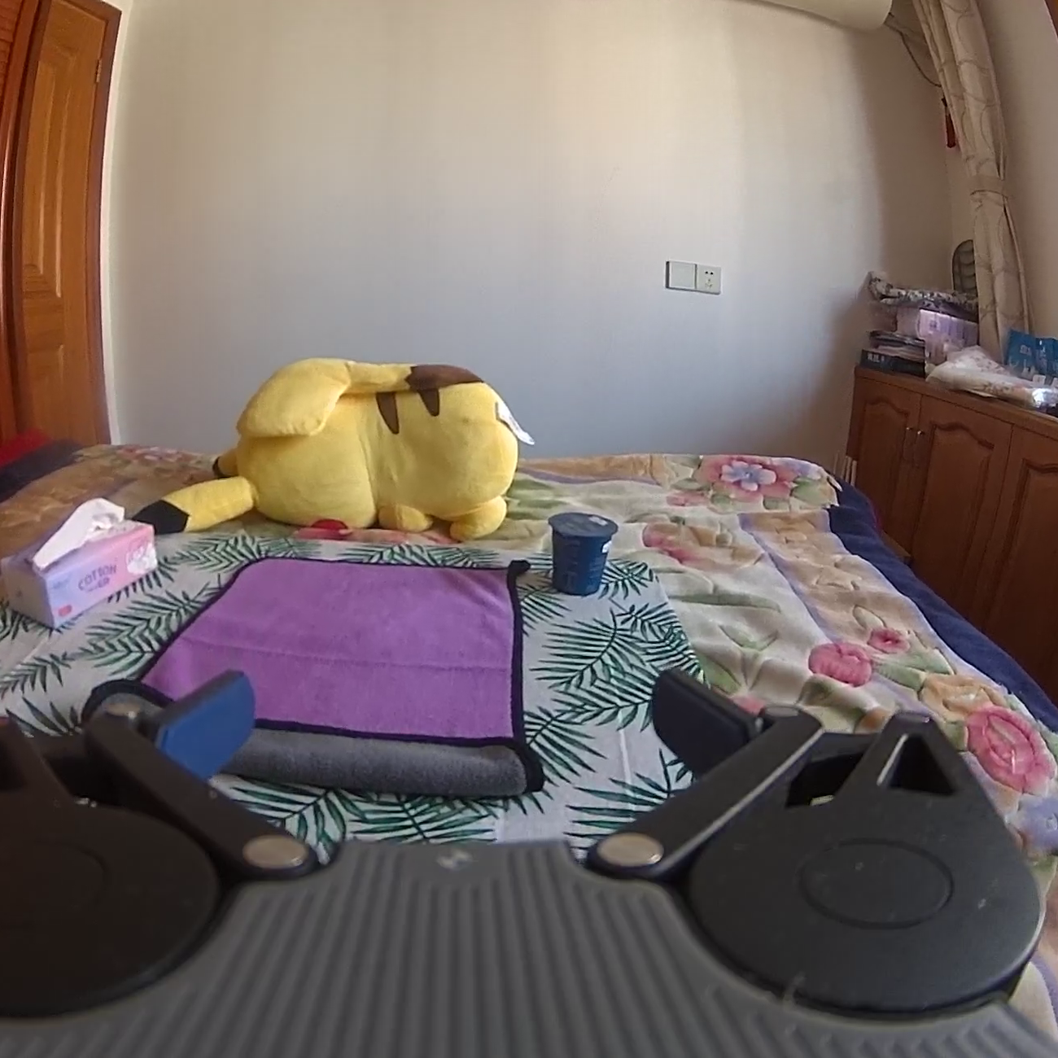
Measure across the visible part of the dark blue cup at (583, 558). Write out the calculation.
Actual size: about 7.9 cm
Opposite edges: (583, 513), (583, 595)
Size in the image = 595 - 513 = 82 px
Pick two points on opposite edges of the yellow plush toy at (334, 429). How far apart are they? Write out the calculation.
Actual size: about 20.8 cm
Opposite edges: (332, 519), (336, 359)
Size in the image = sqrt((336 - 332)^2 + (519 - 359)^2) = 160 px
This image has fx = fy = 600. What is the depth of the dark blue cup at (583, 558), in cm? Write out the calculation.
Depth = focal length * actual size / size in the image = 600 * 7.9 / 82 = 57.8 cm
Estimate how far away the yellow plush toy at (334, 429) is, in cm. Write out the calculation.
Depth = focal length * actual size / size in the image = 600 * 20.8 / 160 = 78.0 cm
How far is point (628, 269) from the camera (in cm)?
151.6
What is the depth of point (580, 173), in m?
1.432
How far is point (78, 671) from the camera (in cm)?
38.5
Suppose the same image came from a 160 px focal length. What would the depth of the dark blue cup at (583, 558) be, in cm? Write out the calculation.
Depth = focal length * actual size / size in the image = 160 * 7.9 / 82 = 15.4 cm
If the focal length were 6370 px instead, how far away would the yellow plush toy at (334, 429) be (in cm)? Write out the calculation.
Depth = focal length * actual size / size in the image = 6370 * 20.8 / 160 = 828.1 cm
